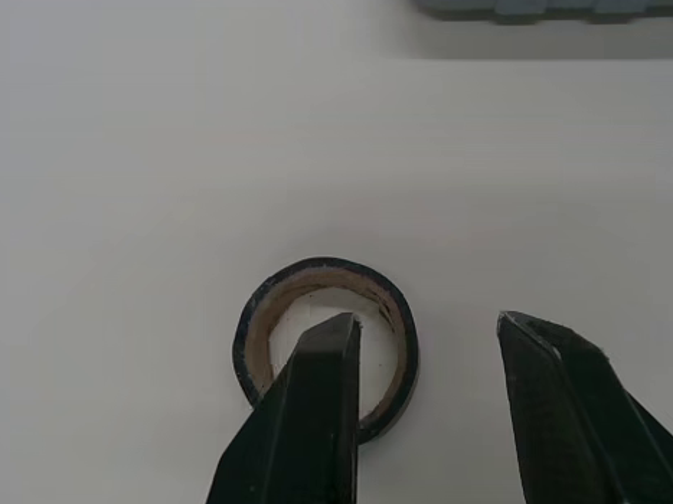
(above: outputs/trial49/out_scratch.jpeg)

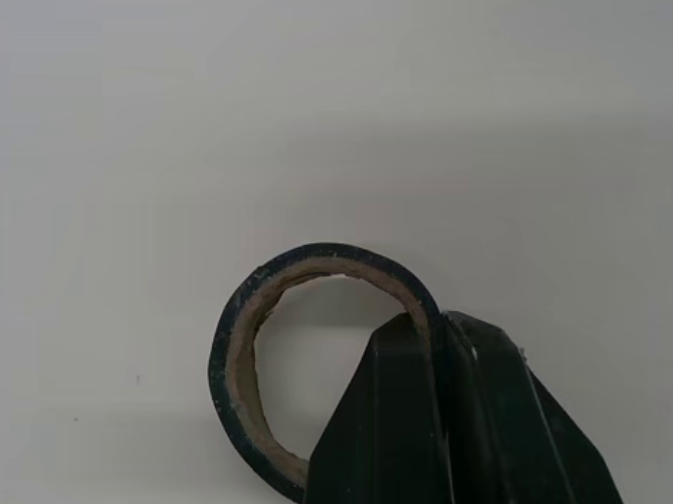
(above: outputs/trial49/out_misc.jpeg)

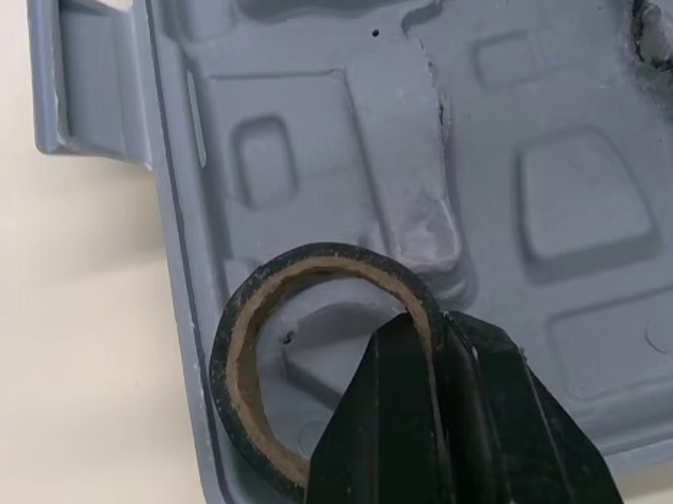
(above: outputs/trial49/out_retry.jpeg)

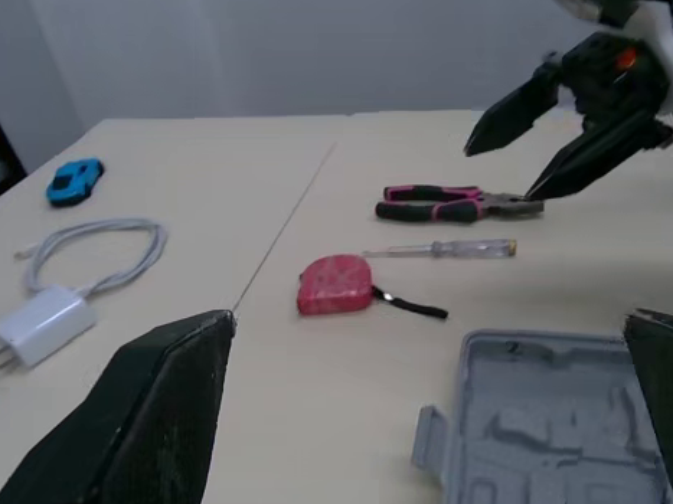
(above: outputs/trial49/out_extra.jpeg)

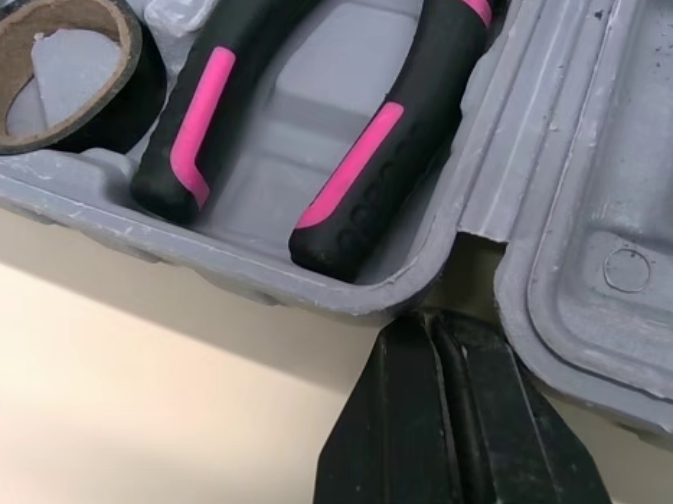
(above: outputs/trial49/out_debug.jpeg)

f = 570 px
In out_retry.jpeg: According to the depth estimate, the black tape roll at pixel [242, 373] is 4 inches from the camera.
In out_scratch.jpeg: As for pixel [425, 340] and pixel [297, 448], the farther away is pixel [425, 340].
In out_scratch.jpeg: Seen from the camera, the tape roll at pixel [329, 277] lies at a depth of 5 inches.
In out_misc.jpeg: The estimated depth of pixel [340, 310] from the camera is 4 inches.
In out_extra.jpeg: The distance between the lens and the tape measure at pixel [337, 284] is 18 inches.
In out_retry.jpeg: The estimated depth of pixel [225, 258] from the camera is 5 inches.
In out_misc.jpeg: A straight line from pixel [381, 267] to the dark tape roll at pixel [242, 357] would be 1 inch long.
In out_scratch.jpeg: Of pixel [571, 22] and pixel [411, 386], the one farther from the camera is pixel [571, 22].
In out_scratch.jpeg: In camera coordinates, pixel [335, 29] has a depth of 6 inches.
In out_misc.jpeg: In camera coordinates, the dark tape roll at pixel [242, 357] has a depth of 4 inches.
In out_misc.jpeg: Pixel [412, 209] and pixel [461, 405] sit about 2 inches from each other.
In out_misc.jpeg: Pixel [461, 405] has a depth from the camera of 3 inches.
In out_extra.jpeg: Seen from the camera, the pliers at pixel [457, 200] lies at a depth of 21 inches.
